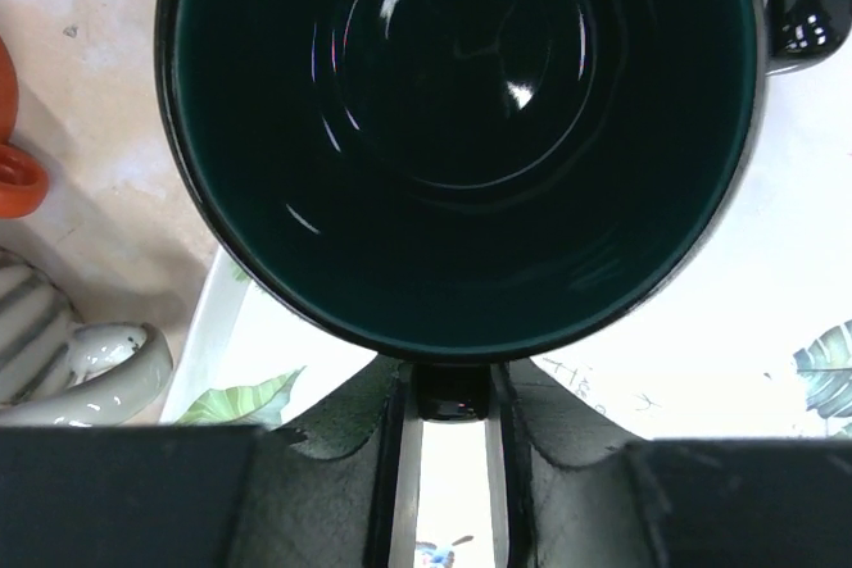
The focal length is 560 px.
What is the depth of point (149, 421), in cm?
21.8
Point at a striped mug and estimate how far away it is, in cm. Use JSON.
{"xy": [4, 363], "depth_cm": 15.3}
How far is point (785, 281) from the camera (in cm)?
20.9
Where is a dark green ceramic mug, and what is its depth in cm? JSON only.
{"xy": [462, 122], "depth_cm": 16.2}
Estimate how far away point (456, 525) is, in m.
0.25
